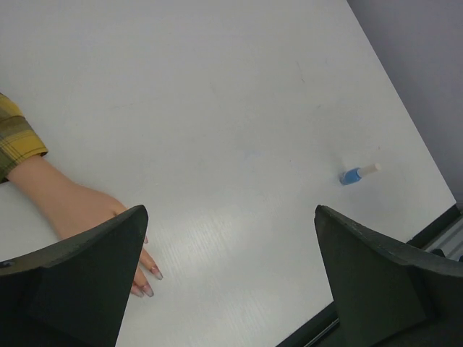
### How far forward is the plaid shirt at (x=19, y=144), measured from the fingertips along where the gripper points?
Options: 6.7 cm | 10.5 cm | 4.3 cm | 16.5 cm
16.5 cm

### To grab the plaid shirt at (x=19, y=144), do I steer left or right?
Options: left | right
left

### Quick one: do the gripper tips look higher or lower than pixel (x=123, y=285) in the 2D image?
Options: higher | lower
higher

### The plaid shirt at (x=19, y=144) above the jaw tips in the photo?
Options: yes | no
yes

